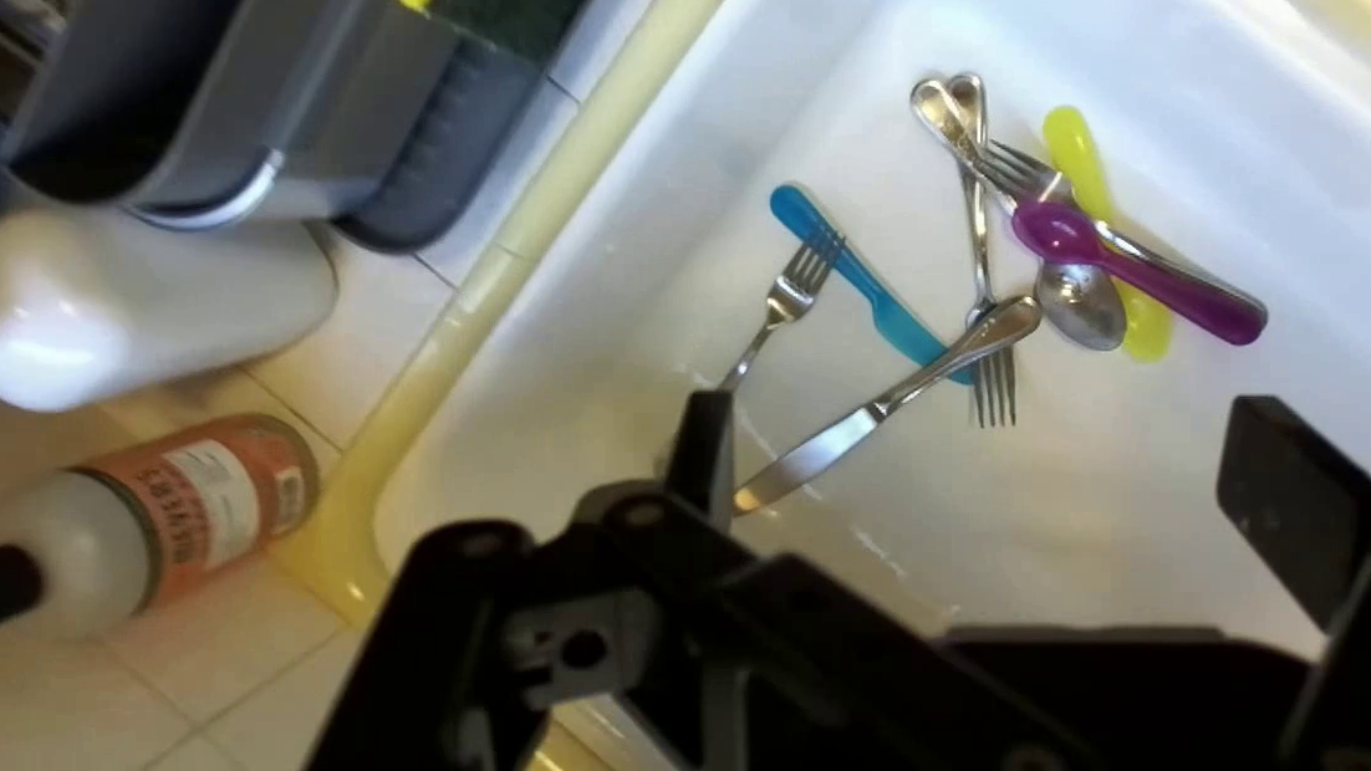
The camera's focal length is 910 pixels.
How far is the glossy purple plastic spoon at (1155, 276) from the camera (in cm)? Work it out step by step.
Physical size: about 15.6 cm
Endpoints: (1014, 213), (1264, 325)
Size in pixels = sqrt((1264 - 1014)^2 + (325 - 213)^2) = 274 px
Depth = focal length * physical size / size in pixels = 910 * 15.6 / 274 = 51.8 cm
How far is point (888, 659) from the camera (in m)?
0.084
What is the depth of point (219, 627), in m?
0.483
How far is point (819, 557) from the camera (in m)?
0.610
